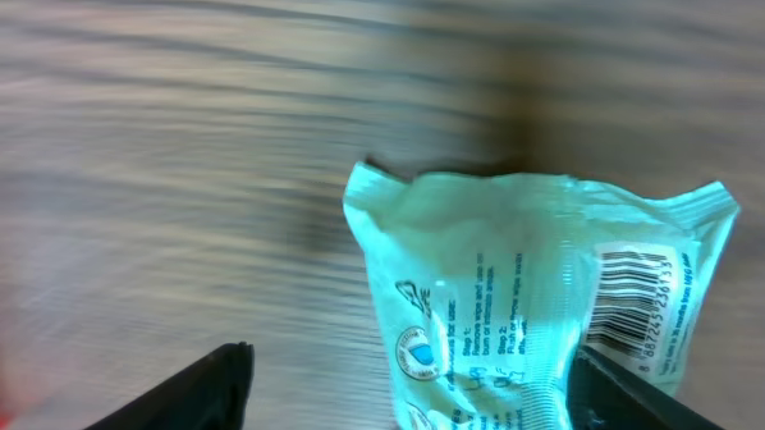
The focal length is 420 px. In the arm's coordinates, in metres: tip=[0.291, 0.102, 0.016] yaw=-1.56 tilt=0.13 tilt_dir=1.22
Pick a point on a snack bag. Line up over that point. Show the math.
Snack bag: pixel (527, 264)
Where the gripper would land: (406, 356)
Offset right in the image ≈ 0.025 m
Offset up in the image ≈ 0.024 m
Image right, in the arm's axes = (cos(yaw), sin(yaw)) = (cos(-1.56), sin(-1.56)) = (0.011, -1.000)
Image up, in the arm's axes = (-sin(yaw), cos(yaw)) = (1.000, 0.011)
Move = offset right · image right + offset up · image up = 0.025 · (0.011, -1.000) + 0.024 · (1.000, 0.011) = (0.024, -0.025) m
Target = tip + move = (0.291, 0.102) + (0.024, -0.025) = (0.315, 0.077) m
Distance to move = √(0.024² + (-0.025)²) = 0.035 m
Lined up before moving (within 0.02 m)? 0.035 ≥ 0.02, so no
